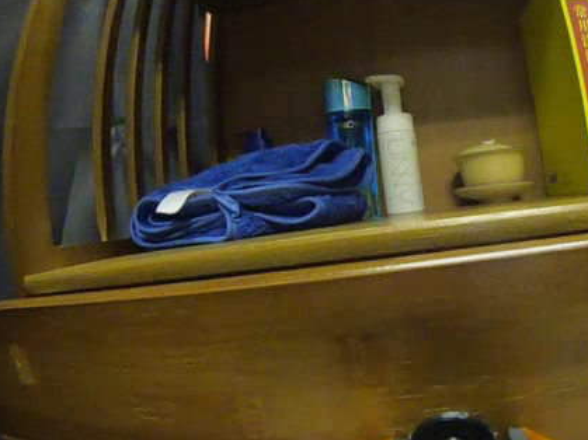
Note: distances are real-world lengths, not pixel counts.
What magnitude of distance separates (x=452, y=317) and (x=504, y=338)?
19 mm

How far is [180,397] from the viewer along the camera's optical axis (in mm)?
173

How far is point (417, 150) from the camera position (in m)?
0.535

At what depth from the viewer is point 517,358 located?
131mm

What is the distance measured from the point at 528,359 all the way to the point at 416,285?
48mm

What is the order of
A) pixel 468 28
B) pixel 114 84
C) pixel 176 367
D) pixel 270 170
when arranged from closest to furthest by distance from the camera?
pixel 176 367, pixel 270 170, pixel 114 84, pixel 468 28

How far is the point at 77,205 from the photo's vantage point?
0.882 meters

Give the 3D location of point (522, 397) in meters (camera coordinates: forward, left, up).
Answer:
(0.131, -0.074, -0.070)

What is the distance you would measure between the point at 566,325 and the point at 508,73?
0.506 meters

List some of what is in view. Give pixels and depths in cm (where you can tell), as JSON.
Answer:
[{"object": "wooden countertop", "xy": [445, 229]}, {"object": "saucer", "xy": [494, 192], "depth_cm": 45.7}, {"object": "white pump bottle", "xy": [396, 143], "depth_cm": 52.0}, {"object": "folded blue towel", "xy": [256, 195], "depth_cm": 33.3}]

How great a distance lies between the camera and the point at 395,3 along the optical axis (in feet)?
1.855

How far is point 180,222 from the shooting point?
1.185ft

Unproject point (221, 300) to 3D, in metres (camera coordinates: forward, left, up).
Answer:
(0.164, 0.028, -0.032)

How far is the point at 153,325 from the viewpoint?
174mm

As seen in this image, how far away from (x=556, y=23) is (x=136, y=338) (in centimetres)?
46.7

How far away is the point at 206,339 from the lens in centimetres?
16.6

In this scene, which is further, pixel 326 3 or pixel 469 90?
pixel 326 3

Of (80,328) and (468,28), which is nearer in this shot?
(80,328)
